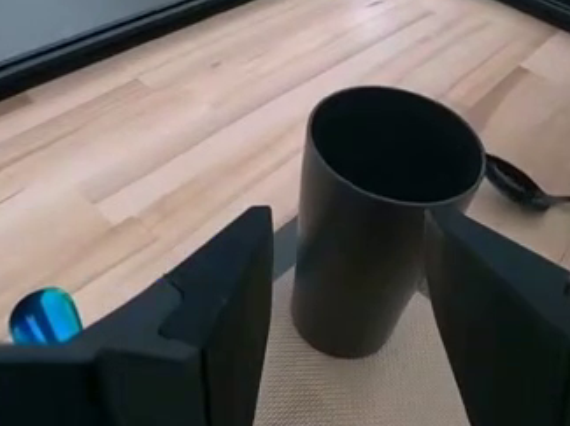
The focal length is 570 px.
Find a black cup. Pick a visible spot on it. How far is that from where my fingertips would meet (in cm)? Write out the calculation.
Where the fingertips would meet: at (353, 236), depth ≈ 11.0 cm
Black cup: at (391, 148), depth ≈ 28.5 cm
Ahead = object depth - fingertip depth = 28.5 - 11.0 = 17.5 cm
Right of the fingertips ≈ 3.5 cm
Down from the fingertips ≈ -1.3 cm
Straight-line distance = sqrt(ahead^2 + right^2 + down^2) = sqrt(17.5^2 + 3.5^2 + (-1.3)^2) = 17.9 cm
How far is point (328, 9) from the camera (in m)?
0.61
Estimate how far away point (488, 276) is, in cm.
7.6
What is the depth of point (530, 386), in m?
0.07
